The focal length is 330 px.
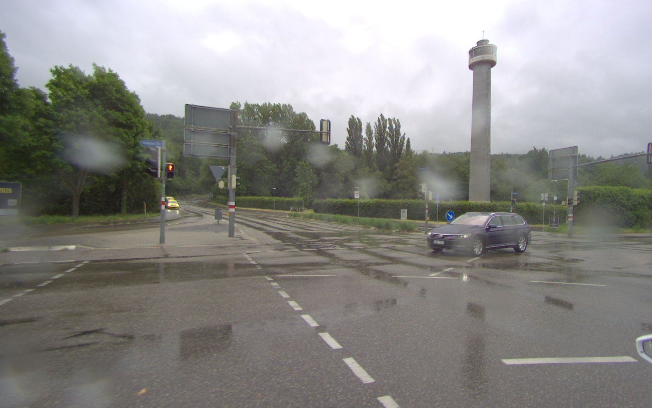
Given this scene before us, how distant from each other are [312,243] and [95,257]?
703 centimetres

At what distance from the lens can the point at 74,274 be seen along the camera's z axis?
2565cm

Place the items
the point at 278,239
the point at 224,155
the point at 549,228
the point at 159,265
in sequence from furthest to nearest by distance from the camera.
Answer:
the point at 549,228, the point at 224,155, the point at 278,239, the point at 159,265

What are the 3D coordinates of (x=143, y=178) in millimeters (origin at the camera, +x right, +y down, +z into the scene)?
(-19368, -2814, 34912)

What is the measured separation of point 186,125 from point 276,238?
680cm

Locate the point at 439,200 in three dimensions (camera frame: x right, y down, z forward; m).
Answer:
(14.67, -0.83, 44.24)

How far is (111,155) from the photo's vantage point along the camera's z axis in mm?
25107

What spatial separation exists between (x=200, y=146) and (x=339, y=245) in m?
8.52

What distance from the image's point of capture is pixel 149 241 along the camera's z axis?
41.1 ft

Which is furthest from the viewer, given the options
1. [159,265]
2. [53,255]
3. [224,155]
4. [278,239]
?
[224,155]

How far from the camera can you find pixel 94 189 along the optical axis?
36.3 m

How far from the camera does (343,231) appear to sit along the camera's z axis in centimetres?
3190

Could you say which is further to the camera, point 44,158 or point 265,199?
point 265,199

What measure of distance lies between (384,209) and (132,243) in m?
39.1

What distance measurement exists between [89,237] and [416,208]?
1542 inches

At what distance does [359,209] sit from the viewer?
51538 mm

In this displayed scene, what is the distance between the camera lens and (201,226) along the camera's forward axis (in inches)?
732

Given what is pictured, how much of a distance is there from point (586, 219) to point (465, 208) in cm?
1230

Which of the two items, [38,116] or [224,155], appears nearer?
[224,155]

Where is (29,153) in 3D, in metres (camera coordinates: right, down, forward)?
(-19.30, -3.26, 21.57)

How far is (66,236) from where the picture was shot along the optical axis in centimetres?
1169

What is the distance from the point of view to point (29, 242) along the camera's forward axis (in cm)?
1022

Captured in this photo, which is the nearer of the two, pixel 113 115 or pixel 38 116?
pixel 38 116
